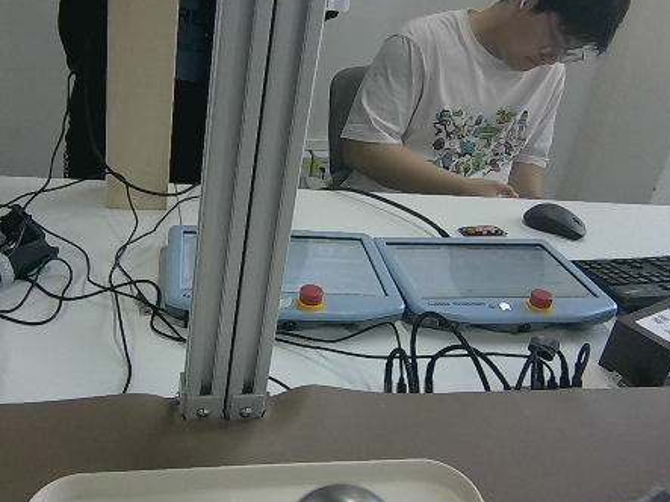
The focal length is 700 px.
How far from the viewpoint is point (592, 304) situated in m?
0.979

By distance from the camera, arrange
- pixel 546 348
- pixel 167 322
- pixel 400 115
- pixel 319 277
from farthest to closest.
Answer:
pixel 400 115 → pixel 319 277 → pixel 167 322 → pixel 546 348

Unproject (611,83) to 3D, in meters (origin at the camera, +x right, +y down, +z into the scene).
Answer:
(0.915, -0.554, 2.395)

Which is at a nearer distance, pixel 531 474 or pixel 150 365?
pixel 531 474

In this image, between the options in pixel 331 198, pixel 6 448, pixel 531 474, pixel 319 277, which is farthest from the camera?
pixel 331 198

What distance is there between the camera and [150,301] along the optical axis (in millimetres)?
871

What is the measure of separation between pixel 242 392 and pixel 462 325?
443 millimetres

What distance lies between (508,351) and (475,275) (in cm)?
15.2

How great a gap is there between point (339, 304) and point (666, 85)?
174.8 cm

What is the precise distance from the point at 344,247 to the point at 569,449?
0.502 meters

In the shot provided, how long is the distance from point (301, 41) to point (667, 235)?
3.758ft

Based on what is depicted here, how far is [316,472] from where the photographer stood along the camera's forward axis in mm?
502

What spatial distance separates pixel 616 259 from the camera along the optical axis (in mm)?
1172

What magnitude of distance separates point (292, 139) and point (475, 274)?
625mm

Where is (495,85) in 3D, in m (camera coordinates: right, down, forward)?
(0.358, -0.371, 1.603)

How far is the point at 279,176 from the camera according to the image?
1.511ft

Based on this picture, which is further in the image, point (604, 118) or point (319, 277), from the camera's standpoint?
point (604, 118)

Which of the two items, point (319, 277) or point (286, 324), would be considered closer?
point (286, 324)

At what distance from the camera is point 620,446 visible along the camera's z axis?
1.978 feet

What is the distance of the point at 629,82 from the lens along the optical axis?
2321mm

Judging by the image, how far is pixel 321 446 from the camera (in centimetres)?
53.5

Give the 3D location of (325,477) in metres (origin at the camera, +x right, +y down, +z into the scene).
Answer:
(-0.007, 0.162, 0.504)

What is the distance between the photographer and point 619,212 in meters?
1.439
